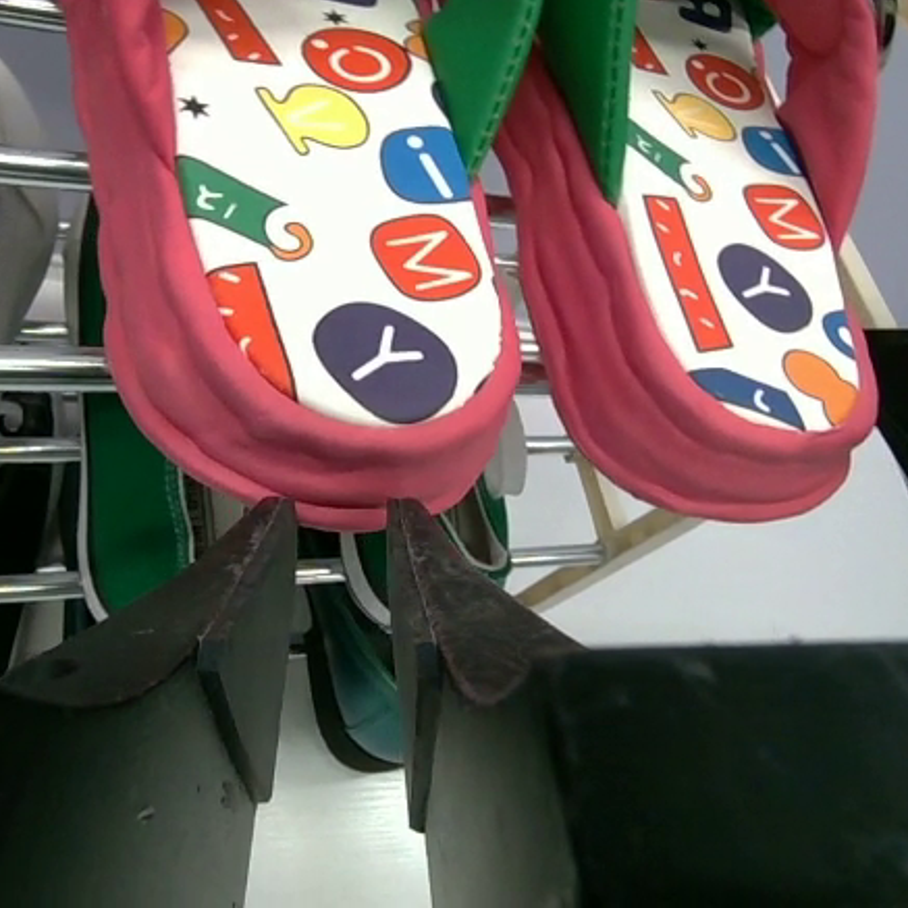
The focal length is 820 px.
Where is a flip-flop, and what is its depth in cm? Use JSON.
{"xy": [705, 356], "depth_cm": 17.3}
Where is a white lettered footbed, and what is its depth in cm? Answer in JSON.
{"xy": [335, 227], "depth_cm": 16.1}
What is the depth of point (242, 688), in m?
0.087
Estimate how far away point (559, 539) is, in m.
0.610
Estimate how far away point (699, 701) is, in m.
0.032
